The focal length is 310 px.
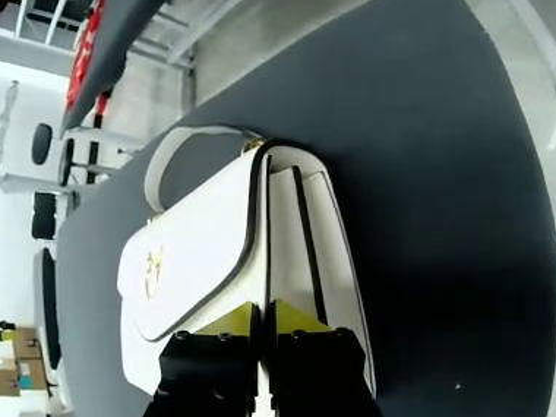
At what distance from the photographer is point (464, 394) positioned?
10.7 centimetres

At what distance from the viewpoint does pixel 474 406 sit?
0.102 m

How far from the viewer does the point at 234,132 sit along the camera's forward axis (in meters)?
0.237

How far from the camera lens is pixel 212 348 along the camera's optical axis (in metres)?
0.080

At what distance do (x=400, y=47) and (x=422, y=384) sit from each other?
0.179 metres

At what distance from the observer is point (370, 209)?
156 mm

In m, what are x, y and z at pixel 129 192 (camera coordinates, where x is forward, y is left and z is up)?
(0.389, 0.202, 0.020)

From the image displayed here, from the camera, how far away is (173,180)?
30.3 cm

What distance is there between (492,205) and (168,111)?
2154 millimetres

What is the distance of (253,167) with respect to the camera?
149 mm

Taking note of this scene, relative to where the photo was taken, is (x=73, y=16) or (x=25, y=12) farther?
(x=73, y=16)

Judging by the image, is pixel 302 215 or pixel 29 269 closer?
pixel 302 215

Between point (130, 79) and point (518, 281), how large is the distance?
3.387m

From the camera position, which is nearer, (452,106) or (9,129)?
(452,106)

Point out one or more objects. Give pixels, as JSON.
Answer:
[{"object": "bag", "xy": [202, 246]}]

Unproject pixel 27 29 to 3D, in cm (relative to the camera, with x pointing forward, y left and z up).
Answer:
(230.0, 297.7, 206.9)

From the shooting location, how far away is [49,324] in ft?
4.148

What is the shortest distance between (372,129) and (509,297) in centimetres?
11.1
